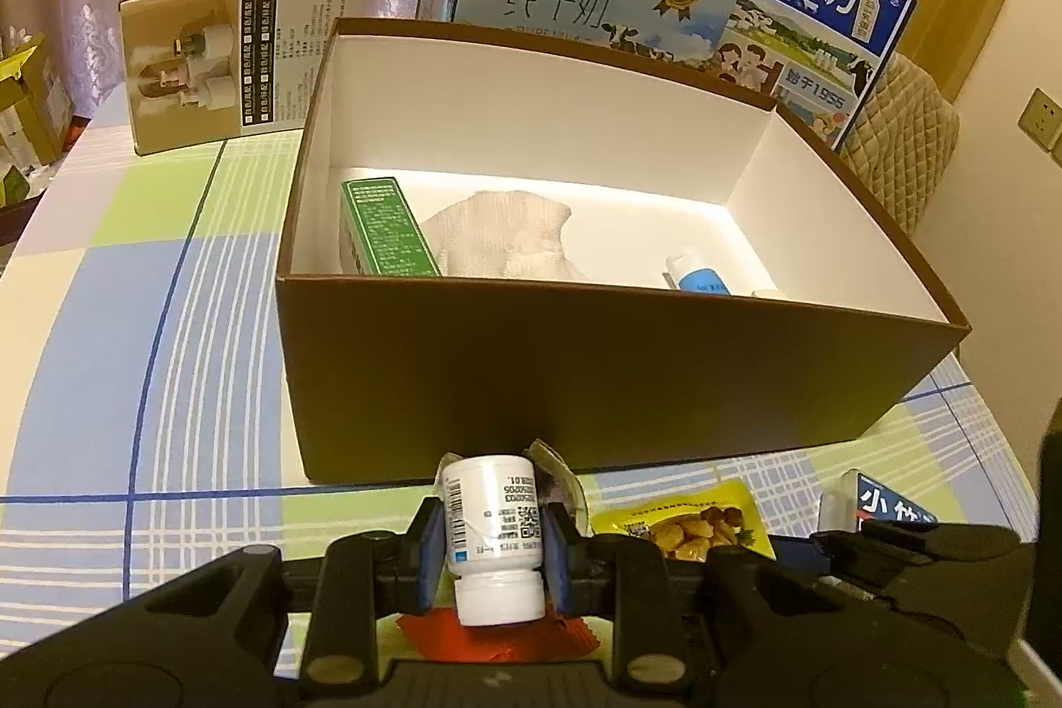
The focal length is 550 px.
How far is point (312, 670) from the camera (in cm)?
6.0
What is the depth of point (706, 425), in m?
0.242
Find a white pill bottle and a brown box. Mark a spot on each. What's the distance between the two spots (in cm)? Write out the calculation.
White pill bottle: at (489, 495), depth ~ 14.6 cm
Brown box: at (403, 373), depth ~ 17.2 cm
Gap in the image plane ~ 4.3 cm
Depth gap = 17.2 - 14.6 = 2.6 cm
Distance = sqrt(gap in the image plane**2 + depth gap**2) = sqrt(4.3**2 + 2.6**2) = 5.0 cm
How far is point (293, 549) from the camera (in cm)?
20.8
